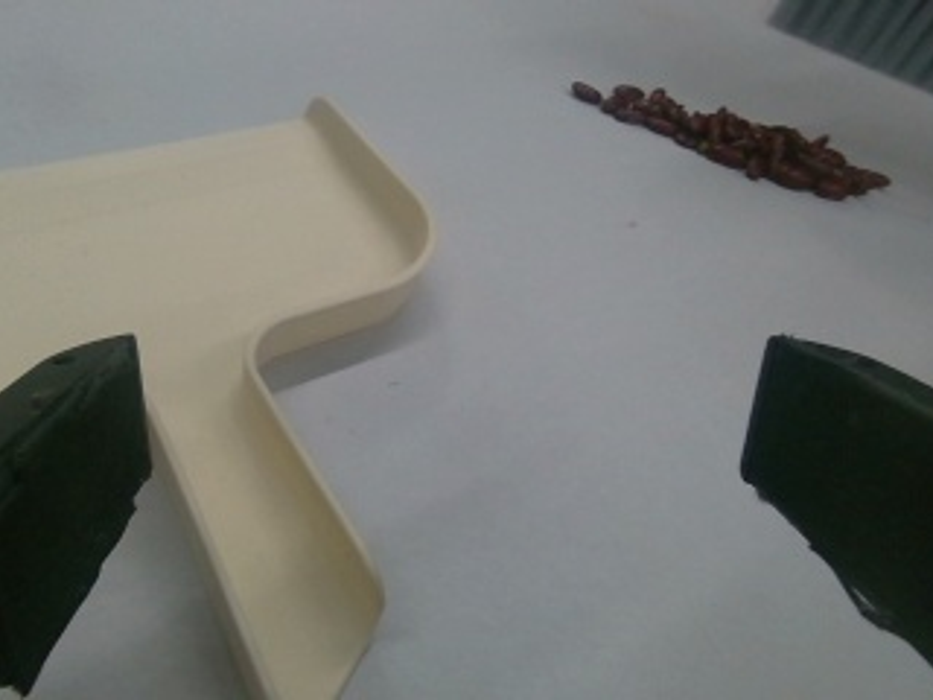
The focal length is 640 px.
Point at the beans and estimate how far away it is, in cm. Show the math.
Pixel: (730, 138)
Edge pixels: (572, 95), (889, 186)
Apparent span = sqrt((889 - 572)^2 + (186 - 95)^2) = 330 px
Real span ≈ 15.2 cm
Distance from the camera = focal length * real span / apparent span = 640 * 15.2 / 330 = 29.5 cm
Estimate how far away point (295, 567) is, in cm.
13.6
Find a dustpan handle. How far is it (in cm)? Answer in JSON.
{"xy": [263, 538], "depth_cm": 13.8}
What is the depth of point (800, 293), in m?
0.231
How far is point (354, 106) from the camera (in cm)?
26.2
